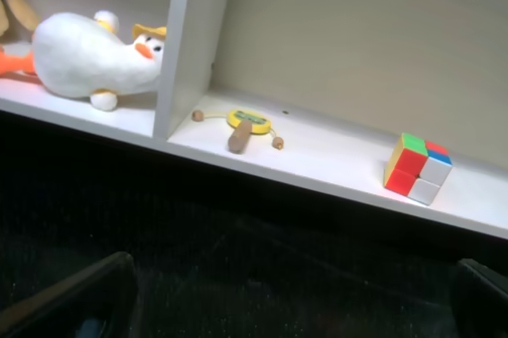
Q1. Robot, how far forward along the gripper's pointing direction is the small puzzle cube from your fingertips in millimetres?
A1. 211 millimetres

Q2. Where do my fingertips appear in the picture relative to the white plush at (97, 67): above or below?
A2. below

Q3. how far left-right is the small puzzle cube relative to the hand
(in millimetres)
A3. right by 120 millimetres

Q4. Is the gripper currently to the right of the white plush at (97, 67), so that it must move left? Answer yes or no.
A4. yes

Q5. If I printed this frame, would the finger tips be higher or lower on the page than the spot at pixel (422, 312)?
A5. higher

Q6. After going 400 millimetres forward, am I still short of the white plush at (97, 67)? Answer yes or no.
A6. no

